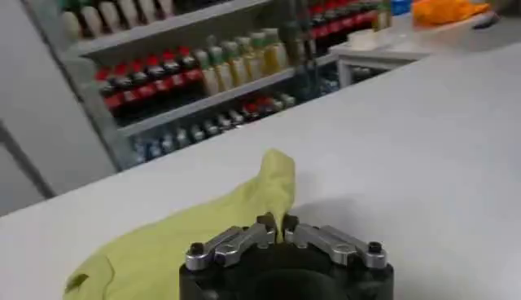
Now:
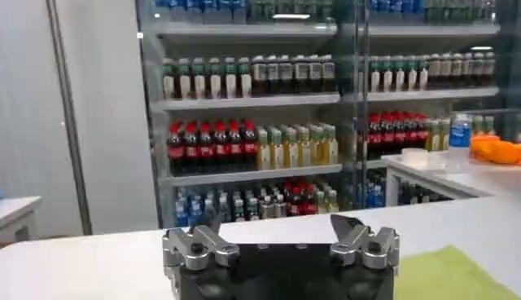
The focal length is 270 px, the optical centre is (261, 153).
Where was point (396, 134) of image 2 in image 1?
[341, 22]
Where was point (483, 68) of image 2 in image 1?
out of view
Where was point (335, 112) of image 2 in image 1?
[276, 13]
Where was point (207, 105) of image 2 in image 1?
[128, 38]
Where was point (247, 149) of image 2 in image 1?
[190, 77]
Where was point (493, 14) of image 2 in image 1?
out of view
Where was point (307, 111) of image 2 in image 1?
[246, 20]
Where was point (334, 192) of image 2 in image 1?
[292, 98]
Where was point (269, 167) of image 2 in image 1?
[218, 90]
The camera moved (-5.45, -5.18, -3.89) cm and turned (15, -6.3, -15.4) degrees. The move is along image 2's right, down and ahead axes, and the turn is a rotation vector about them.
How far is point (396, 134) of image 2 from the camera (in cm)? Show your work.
Same point in image 1: (341, 22)
Lens distortion: small
Without the rotation = (341, 22) rotated by (-15, 6.3, 15.4) degrees = (389, 125)
Parallax in y = 125 − 134 = -9 px, too small to triangulate
Estimated depth ≈ 145.5 cm
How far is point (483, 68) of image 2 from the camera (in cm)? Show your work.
Same point in image 1: out of view, so can't triangulate
Estimated depth ≈ 150.9 cm
